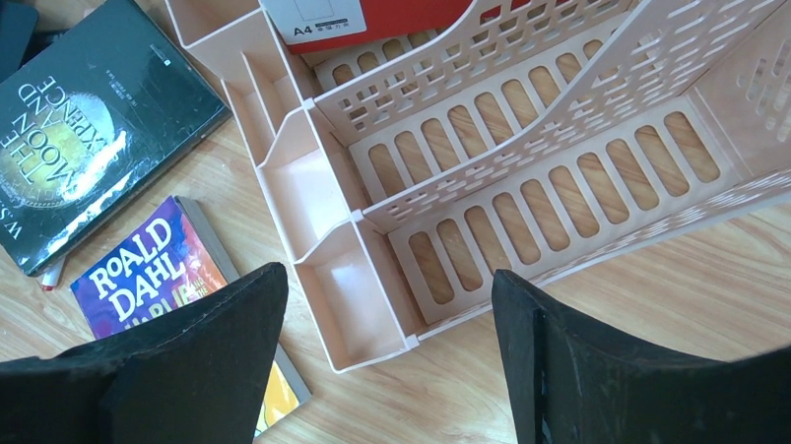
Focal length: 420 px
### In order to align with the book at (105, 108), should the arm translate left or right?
I'd say left.

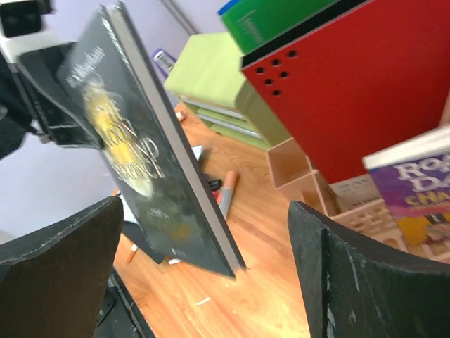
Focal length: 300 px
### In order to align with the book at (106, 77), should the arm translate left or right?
I'd say left.

